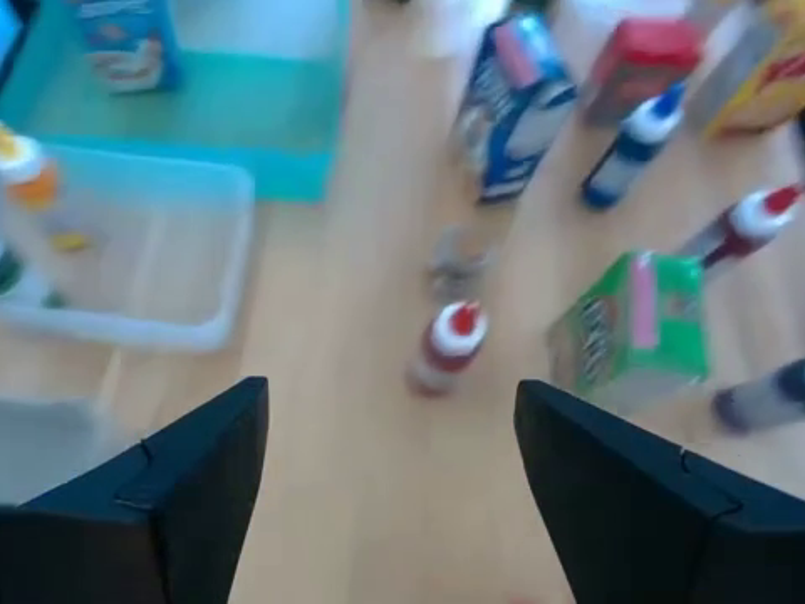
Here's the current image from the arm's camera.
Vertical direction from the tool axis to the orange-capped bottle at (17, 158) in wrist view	up
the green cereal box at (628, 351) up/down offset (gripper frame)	down: 6.4 centimetres
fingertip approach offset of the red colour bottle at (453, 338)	18.7 centimetres
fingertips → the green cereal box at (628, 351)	22.6 centimetres
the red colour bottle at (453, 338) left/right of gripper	right
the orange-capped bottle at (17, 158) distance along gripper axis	25.5 centimetres
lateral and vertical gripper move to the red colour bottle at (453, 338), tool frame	right: 5.3 centimetres and down: 6.6 centimetres
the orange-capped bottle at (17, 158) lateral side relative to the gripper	left
